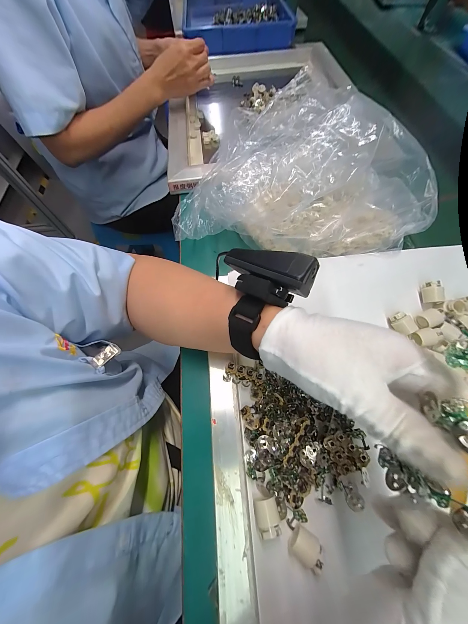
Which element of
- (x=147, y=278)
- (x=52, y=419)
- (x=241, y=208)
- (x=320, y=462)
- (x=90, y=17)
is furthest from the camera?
(x=90, y=17)

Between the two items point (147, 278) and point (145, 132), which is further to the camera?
point (145, 132)

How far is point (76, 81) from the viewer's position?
0.382m

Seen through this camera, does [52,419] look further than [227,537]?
No

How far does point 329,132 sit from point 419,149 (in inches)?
4.87

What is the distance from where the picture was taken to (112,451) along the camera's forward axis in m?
0.185

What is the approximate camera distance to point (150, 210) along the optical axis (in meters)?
0.614

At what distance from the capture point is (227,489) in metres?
0.205

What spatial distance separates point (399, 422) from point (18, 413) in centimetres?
22.6

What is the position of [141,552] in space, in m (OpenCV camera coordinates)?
(-0.085, 0.220, 0.204)

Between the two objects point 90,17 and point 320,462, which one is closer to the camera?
point 320,462

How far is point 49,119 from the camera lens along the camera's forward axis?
359mm

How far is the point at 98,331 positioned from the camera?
23.3cm

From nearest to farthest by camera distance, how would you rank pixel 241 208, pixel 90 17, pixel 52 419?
pixel 52 419 → pixel 241 208 → pixel 90 17

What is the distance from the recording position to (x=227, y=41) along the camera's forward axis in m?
0.575

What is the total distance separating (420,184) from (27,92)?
589 mm

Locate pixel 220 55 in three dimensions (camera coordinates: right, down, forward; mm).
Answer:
(-37, -689, 597)

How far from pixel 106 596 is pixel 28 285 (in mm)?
231

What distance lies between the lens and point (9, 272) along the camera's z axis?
6.60 inches

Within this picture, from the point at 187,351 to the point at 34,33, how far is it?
51.4cm

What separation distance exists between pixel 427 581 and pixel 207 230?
1.117 ft

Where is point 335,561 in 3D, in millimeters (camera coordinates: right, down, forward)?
(86, 211, 188)

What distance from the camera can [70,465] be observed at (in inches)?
6.10
